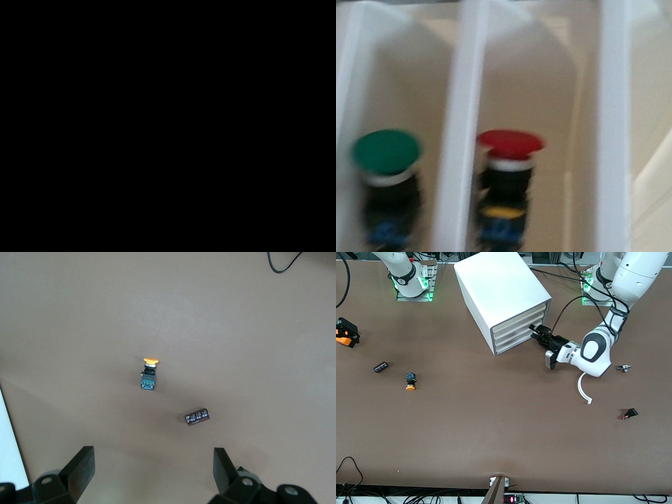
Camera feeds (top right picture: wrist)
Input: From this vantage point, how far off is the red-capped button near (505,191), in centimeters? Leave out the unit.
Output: 26
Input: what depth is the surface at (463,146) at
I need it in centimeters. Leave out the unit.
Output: 20
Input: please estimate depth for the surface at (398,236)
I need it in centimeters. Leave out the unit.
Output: 26
